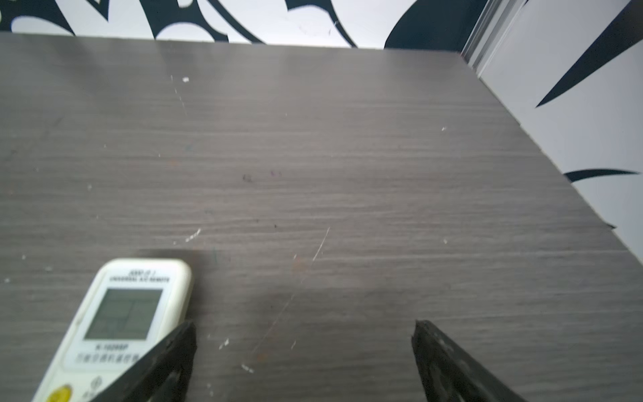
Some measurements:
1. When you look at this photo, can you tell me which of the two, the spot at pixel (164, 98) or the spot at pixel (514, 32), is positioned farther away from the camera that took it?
the spot at pixel (514, 32)
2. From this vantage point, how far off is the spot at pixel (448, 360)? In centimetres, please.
7.2 cm
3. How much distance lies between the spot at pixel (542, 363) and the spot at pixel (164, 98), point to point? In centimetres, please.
37.9 cm
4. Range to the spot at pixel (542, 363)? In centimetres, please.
12.9 cm
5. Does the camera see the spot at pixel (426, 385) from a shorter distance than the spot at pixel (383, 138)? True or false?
true
